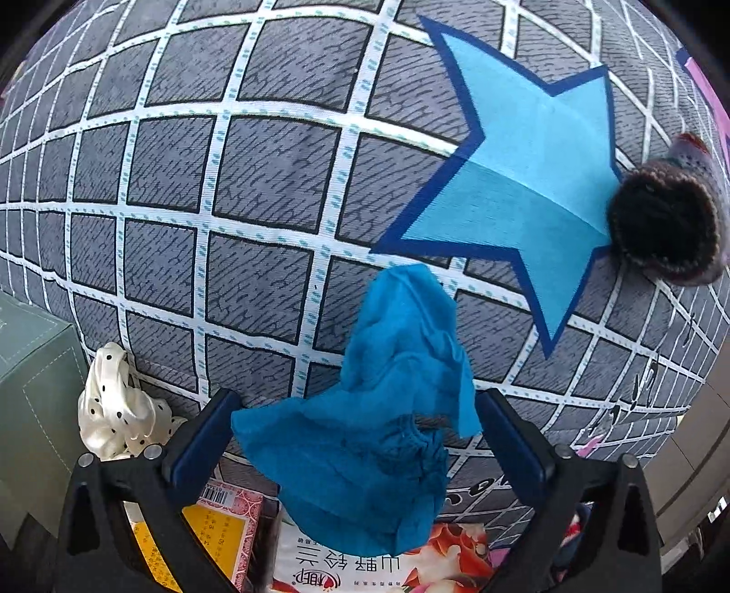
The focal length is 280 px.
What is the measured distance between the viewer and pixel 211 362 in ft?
0.295

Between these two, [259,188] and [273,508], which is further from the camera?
[273,508]

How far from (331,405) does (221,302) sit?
47mm

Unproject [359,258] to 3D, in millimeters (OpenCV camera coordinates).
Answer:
(0, -15, 76)

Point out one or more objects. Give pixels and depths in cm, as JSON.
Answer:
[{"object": "blue cloth", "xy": [379, 411], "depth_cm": 7.5}, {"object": "blue star", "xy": [525, 183], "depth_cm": 6.6}]

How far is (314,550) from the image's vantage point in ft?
0.365

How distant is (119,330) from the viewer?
85 mm

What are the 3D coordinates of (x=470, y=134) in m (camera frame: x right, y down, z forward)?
(0.031, -0.049, 0.062)

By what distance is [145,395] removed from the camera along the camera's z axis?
9.3 centimetres

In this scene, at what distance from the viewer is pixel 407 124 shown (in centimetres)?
6.1

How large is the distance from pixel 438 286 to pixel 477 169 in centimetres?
3.6

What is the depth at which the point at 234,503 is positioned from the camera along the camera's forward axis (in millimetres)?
129

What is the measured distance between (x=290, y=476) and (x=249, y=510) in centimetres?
9.0

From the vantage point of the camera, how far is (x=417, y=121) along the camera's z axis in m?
0.061

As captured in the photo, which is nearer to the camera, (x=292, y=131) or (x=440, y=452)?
(x=292, y=131)

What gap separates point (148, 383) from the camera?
0.096m

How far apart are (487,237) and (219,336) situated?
90mm
